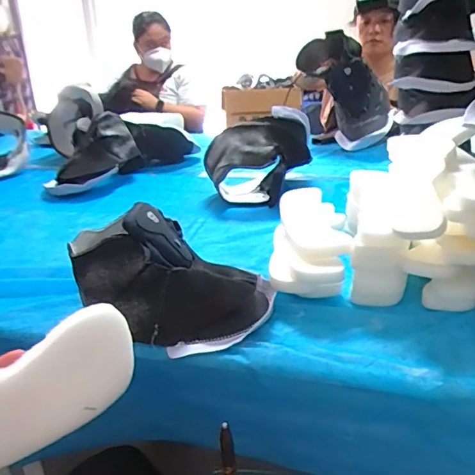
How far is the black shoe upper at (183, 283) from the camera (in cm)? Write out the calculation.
Edge pixels: (80, 233), (243, 339)
Real span ≈ 26.0 cm
Apparent span = √((243 - 80)² + (339 - 233)²) = 194 px
Focal length ≈ 490 px
Distance from the camera = focal length · real span / apparent span = 490 · 26.0 / 194 = 65.7 cm
